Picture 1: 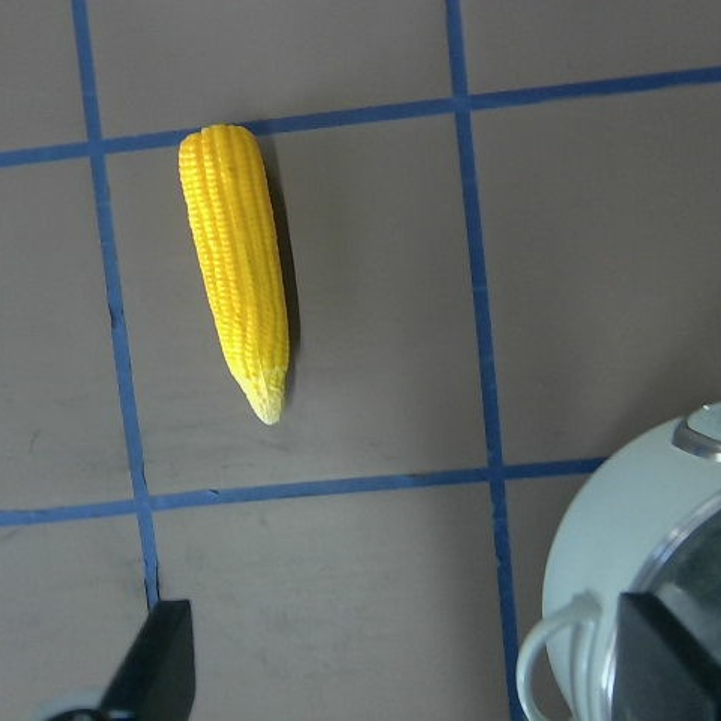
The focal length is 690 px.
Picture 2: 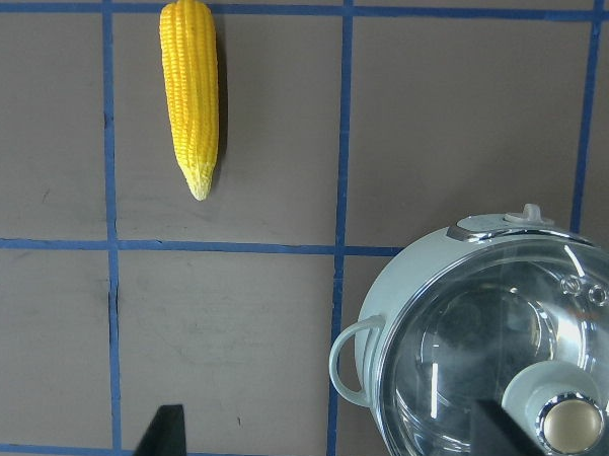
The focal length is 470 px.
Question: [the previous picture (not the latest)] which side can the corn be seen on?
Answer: left

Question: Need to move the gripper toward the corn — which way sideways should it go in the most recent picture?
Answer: left

